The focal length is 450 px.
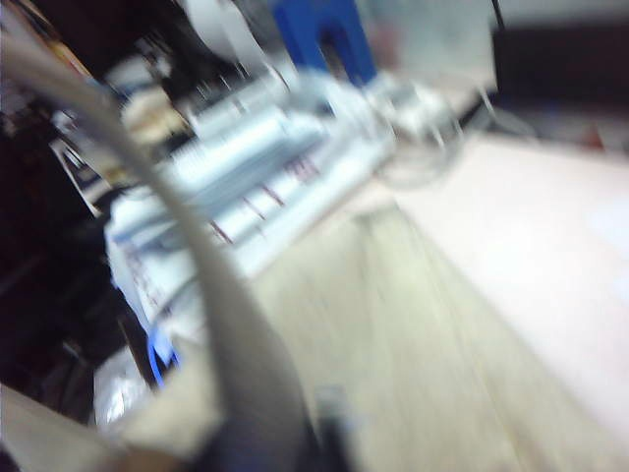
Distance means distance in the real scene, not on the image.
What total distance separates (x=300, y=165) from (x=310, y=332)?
0.324 metres

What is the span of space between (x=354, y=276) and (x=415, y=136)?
259 mm

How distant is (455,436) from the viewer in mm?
303

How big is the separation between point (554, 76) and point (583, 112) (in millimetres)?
64

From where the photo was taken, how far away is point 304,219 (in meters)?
0.582

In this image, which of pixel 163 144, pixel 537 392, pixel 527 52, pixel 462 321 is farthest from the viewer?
pixel 163 144

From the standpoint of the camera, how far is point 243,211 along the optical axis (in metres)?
0.645

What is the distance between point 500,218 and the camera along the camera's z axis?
458 mm

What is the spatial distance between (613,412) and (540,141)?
1.098ft

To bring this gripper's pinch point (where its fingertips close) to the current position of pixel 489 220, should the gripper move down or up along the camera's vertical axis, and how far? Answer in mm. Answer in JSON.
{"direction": "up", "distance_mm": 52}

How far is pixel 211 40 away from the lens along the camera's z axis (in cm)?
93.5

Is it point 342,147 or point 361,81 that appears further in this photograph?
point 361,81

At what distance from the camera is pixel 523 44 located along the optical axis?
57.3cm

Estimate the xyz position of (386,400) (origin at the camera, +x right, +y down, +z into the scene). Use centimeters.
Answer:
(5.0, 12.5, 33.8)

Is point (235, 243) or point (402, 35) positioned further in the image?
point (402, 35)

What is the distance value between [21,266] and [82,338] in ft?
1.185

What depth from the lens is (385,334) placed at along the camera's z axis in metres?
0.385

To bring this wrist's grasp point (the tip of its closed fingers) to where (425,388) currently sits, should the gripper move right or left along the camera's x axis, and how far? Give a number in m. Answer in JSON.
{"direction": "right", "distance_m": 0.088}

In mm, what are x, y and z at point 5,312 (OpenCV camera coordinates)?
(-953, 235, 1357)

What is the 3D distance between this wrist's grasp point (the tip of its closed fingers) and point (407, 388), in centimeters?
26.9

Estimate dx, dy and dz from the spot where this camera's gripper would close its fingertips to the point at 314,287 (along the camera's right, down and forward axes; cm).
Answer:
(0.3, 1.5, 33.9)

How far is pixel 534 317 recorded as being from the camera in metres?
0.359

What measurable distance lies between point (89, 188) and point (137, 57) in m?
0.470

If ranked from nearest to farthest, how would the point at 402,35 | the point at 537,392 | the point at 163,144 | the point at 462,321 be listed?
the point at 537,392 < the point at 462,321 < the point at 402,35 < the point at 163,144

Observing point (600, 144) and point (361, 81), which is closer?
point (600, 144)

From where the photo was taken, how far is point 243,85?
0.791 meters

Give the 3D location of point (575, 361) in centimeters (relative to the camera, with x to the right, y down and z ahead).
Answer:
(18.2, 9.0, 31.9)
